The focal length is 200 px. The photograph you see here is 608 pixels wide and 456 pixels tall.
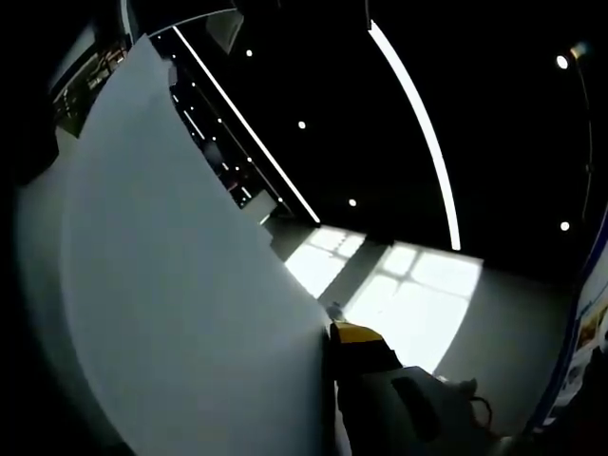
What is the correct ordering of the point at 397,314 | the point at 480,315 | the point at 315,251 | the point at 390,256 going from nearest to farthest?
the point at 480,315
the point at 397,314
the point at 390,256
the point at 315,251

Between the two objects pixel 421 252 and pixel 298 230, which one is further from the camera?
pixel 298 230

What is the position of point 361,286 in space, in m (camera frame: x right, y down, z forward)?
(0.630, 0.920, 3.061)

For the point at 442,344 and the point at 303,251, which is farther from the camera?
the point at 303,251

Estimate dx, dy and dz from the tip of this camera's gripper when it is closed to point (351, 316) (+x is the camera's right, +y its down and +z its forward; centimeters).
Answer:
(44.4, 124.3, 259.7)

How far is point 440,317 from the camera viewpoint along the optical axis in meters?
1.946

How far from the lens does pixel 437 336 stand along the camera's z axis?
1790 mm

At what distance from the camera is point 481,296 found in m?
1.765

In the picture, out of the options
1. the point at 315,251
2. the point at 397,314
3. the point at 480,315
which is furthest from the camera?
the point at 315,251

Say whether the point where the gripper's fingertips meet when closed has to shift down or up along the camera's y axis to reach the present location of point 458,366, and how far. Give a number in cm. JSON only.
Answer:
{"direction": "down", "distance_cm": 140.3}

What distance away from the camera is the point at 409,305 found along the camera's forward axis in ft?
7.674

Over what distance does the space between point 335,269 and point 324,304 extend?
762 mm

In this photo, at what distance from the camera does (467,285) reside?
2.000 m

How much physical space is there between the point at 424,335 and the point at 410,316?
13.40 inches

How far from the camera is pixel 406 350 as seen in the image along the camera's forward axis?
190.0 cm

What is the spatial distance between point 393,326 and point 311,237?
10.513ft

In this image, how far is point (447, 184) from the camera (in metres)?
1.677

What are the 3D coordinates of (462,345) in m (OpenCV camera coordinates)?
(1.540, 1.281, 1.512)

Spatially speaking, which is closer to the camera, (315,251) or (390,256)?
(390,256)

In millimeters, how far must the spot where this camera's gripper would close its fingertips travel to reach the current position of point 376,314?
2765

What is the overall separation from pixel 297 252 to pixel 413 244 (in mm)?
2784

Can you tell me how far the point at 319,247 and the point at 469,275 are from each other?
3157 mm

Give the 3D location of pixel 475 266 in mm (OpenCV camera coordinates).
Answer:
(2088, 515, 2102)

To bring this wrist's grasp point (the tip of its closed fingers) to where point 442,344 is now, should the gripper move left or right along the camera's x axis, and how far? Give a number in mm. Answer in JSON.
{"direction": "right", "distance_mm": 1363}

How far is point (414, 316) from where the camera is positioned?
85.74 inches

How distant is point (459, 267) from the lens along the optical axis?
2.269 metres

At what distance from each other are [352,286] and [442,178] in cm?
217.2
